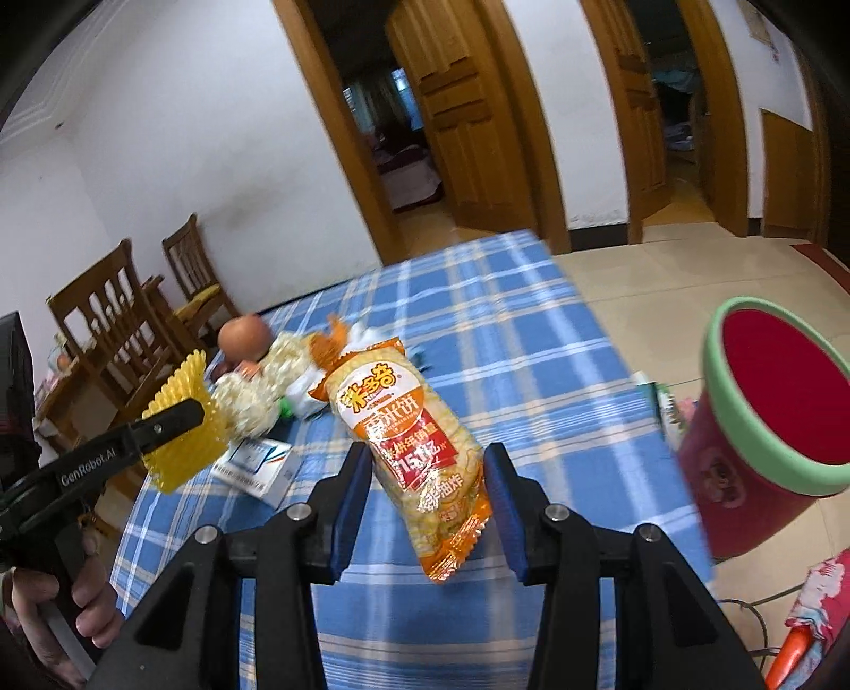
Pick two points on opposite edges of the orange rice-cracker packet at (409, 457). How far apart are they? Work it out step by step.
Real size ≈ 3.8 cm
Opposite edges: (378, 477), (462, 425)
Size in pixels = √((462 - 378)² + (477 - 425)²) = 99 px
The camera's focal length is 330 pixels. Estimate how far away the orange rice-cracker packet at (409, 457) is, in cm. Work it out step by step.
Depth = focal length · real size / size in pixels = 330 · 3.8 / 99 = 12.7 cm
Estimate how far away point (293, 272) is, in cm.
170.6
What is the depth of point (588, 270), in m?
1.314
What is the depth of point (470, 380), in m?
0.252
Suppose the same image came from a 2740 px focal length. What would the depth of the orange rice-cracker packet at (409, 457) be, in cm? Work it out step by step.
Depth = focal length · real size / size in pixels = 2740 · 3.8 / 99 = 105.2 cm
